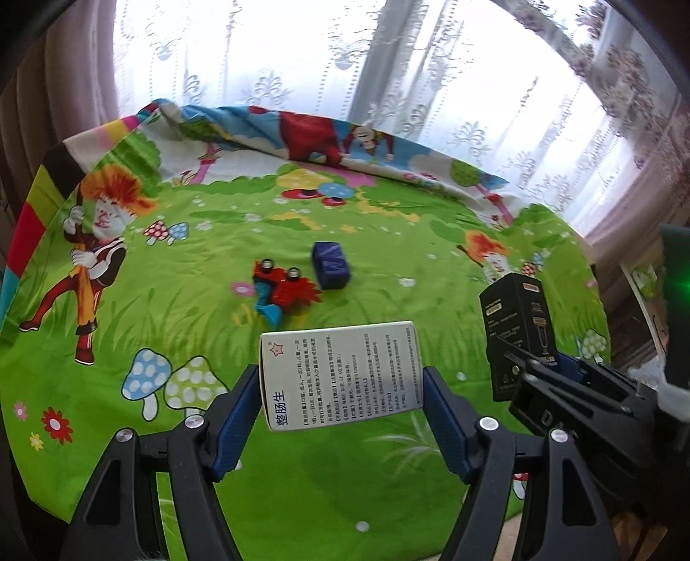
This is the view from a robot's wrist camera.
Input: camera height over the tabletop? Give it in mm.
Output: 217 millimetres
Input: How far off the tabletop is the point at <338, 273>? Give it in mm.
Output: 22 millimetres
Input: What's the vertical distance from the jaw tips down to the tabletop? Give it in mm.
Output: 94 millimetres
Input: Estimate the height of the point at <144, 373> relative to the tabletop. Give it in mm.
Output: 0 millimetres
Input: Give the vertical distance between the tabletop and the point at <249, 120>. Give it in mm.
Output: 59 millimetres
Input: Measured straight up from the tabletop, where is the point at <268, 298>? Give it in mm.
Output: 18 millimetres
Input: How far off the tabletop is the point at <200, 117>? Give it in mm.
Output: 69 millimetres
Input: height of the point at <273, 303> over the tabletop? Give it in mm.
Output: 17 millimetres
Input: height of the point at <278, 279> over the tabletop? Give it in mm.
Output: 30 millimetres
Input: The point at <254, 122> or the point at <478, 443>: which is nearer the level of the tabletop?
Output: The point at <254, 122>
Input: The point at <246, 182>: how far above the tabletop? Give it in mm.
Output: 0 millimetres
